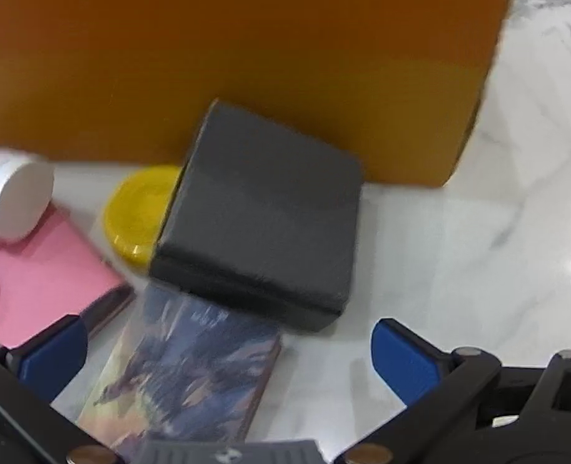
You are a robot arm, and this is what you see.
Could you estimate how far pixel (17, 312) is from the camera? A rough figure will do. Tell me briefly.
From the viewpoint of this photo, pixel (17, 312) is 7 inches away.
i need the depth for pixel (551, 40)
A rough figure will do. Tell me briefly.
The camera is separated from pixel (551, 40) by 12 inches.
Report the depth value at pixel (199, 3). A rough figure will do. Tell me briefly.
Along the camera's viewing axis, pixel (199, 3) is 6 inches out.
